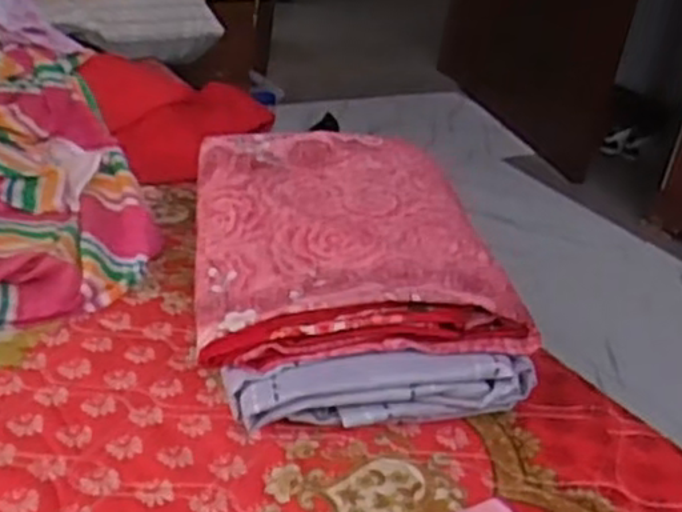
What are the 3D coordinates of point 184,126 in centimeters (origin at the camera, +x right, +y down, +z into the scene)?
(-23.8, -19.8, 136.3)

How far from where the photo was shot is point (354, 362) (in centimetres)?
78.3

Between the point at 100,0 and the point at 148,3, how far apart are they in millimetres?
147

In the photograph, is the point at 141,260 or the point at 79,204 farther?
the point at 79,204

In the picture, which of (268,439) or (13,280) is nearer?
(268,439)

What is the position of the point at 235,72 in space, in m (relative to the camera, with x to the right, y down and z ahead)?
(-0.299, -0.518, 2.529)

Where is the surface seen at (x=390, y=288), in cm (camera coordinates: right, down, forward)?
(4.6, 3.0, 82.2)

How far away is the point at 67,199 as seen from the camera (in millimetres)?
1166

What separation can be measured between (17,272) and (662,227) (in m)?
2.22

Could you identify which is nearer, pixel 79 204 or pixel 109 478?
pixel 109 478

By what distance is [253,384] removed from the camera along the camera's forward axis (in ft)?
2.65

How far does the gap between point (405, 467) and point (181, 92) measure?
81.9 centimetres

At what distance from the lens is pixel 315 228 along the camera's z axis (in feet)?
3.01

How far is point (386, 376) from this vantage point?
788 millimetres

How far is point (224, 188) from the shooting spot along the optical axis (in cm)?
98.1

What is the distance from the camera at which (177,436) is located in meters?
0.80

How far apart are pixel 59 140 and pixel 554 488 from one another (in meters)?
0.82

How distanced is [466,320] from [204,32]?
4.795 feet

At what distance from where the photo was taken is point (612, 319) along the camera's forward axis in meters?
2.18

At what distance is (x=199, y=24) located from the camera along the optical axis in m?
2.08

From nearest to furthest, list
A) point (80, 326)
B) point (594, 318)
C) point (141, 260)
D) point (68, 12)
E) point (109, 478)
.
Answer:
point (109, 478) → point (80, 326) → point (141, 260) → point (68, 12) → point (594, 318)

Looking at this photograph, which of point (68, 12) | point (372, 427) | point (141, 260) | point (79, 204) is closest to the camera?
point (372, 427)

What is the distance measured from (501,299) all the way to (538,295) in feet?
4.75
